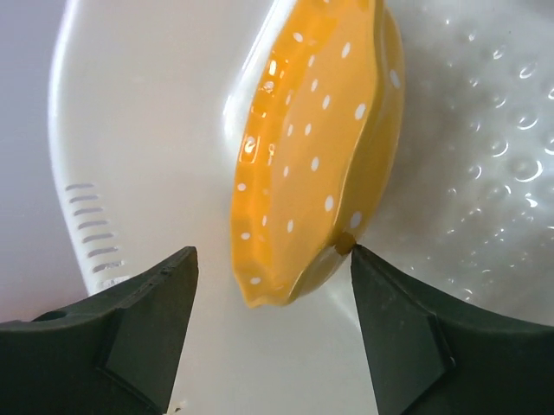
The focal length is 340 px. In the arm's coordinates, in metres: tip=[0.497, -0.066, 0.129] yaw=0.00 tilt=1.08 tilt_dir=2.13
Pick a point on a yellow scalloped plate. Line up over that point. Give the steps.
Yellow scalloped plate: pixel (316, 156)
Spot straight below the gripper: (387, 237)
Offset right in the image ~ 0.000 m
Offset up in the image ~ 0.046 m
Image right, in the arm's axes = (cos(yaw), sin(yaw)) = (cos(0.00), sin(0.00)) = (1.000, 0.000)
Image up, in the arm's axes = (-sin(yaw), cos(yaw)) = (0.000, 1.000)
Move = offset right * image right + offset up * image up = 0.000 * (1.000, 0.000) + 0.046 * (0.000, 1.000) = (0.000, 0.046) m
New position = tip + move = (0.497, -0.066) + (0.000, 0.046) = (0.497, -0.020) m
Length of the move = sqrt(0.000**2 + 0.046**2) = 0.046 m
Lined up already (within 0.02 m)? 0.046 >= 0.02, so no
